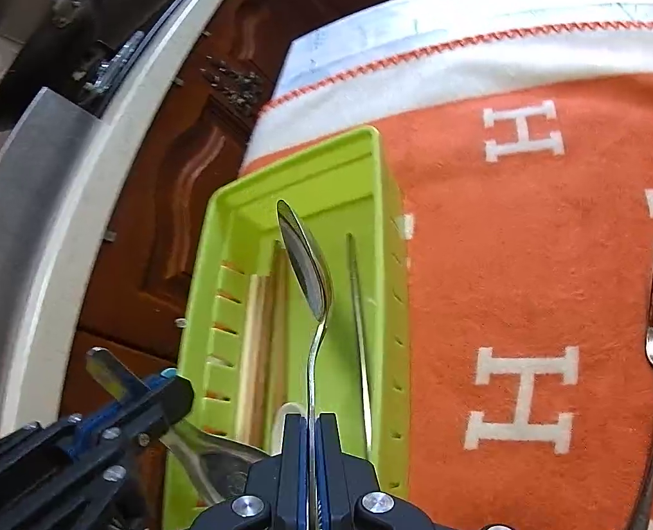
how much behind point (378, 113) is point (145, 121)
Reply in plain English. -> 0.108 m, approximately.
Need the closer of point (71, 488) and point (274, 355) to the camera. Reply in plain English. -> The nearer one is point (71, 488).
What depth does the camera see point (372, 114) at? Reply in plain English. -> Maybe 0.274 m.
